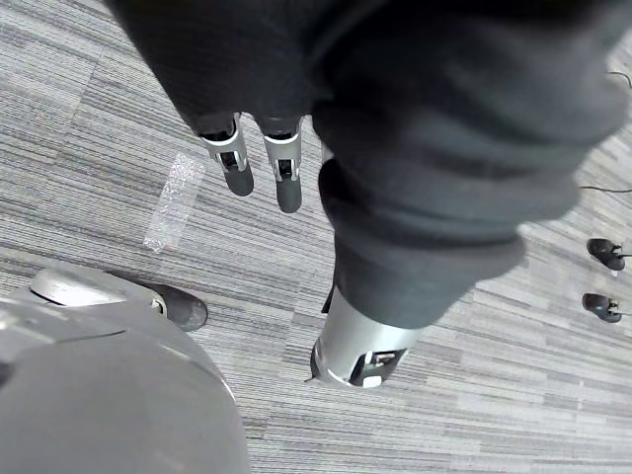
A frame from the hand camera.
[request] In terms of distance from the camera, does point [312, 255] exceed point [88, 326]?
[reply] Yes
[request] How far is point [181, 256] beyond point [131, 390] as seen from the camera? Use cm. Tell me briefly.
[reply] About 39.8 cm further away.
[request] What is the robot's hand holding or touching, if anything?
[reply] It doesn't appear to be holding or touching anything.
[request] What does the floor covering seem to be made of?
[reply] It looks like woven textile carpet.
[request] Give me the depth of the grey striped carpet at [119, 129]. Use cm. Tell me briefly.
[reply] Looks like 48.3 cm.
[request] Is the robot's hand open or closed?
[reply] The hand looks open, with its fingers spread apart.
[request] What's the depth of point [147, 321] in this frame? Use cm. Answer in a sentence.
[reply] The depth is 18.9 cm.
